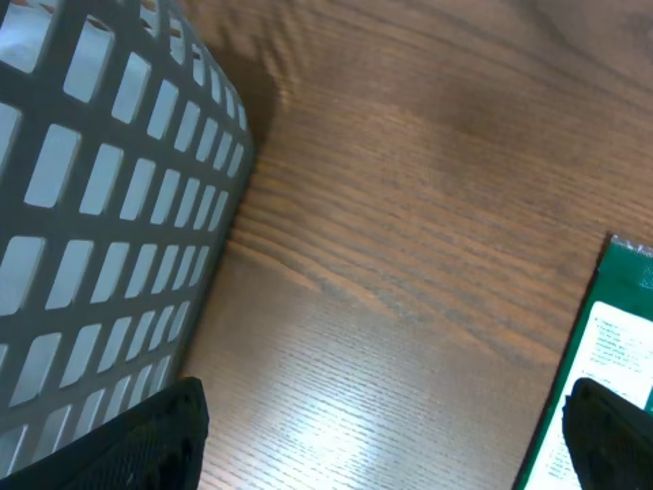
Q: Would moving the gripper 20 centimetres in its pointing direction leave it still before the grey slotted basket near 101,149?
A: no
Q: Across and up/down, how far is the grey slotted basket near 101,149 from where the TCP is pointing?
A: 10.0 centimetres to the left; 3.4 centimetres up
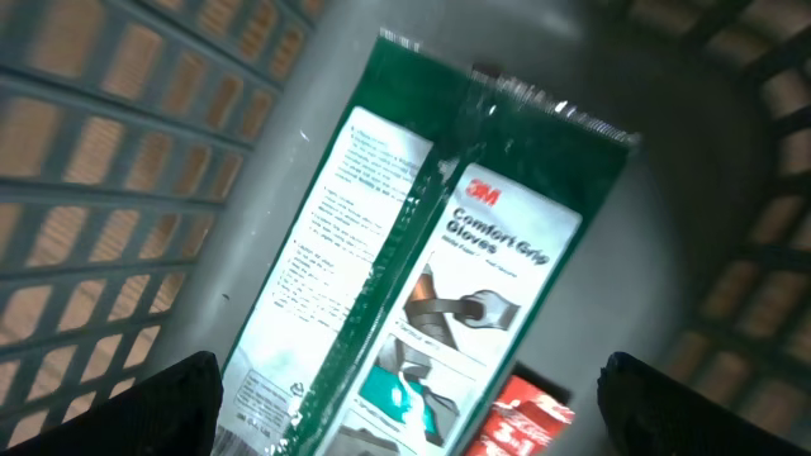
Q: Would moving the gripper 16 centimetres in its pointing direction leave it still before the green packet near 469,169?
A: no
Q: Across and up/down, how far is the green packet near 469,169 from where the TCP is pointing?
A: 3.1 centimetres to the right; 0.8 centimetres up
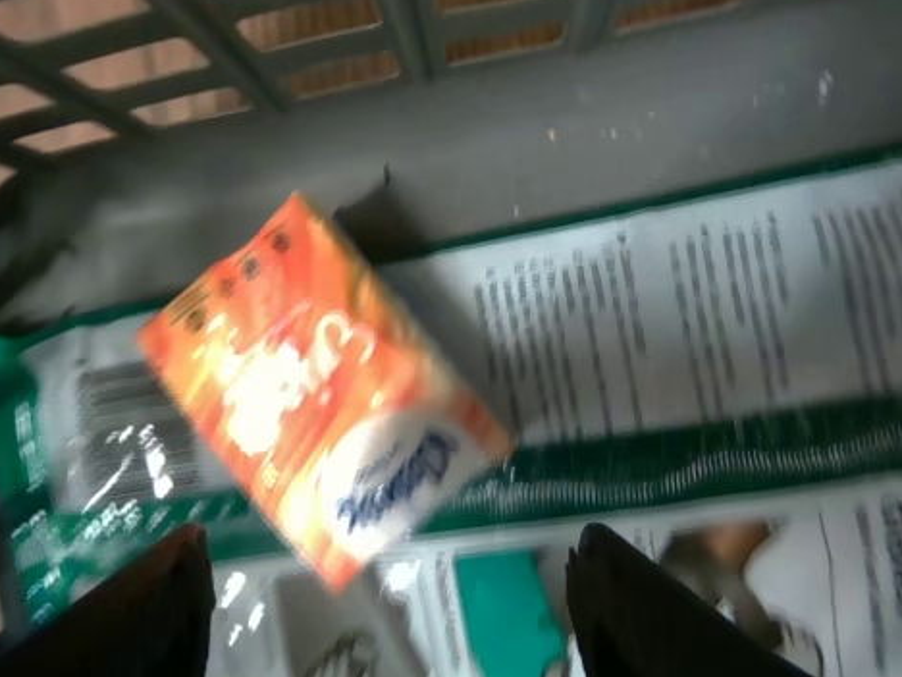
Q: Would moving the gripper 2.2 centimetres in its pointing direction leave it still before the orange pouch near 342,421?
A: yes
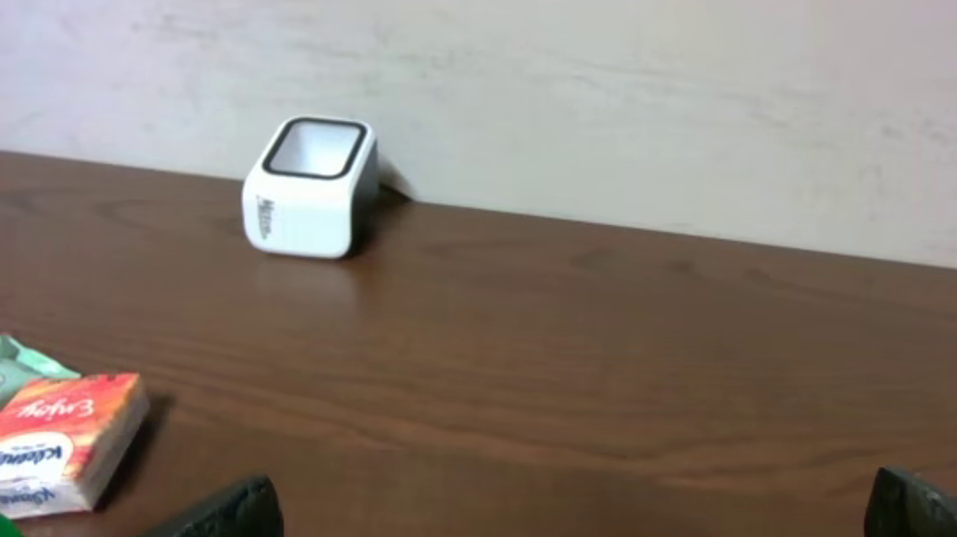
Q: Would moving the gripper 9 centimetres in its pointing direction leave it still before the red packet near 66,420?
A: yes
